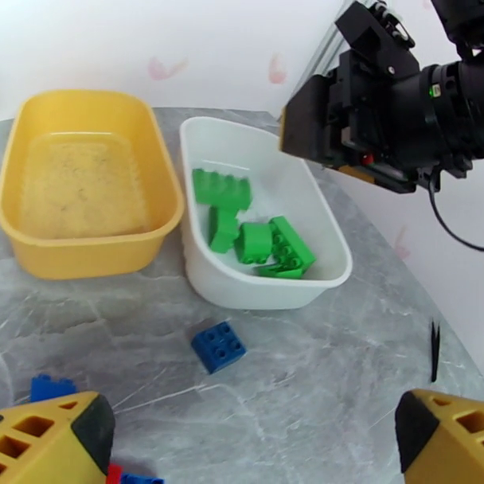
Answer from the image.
| TCP advance needed to reach the small green brick at 227,192 (inches) | 11 |
| the small green brick at 227,192 left-right relation to gripper | left |
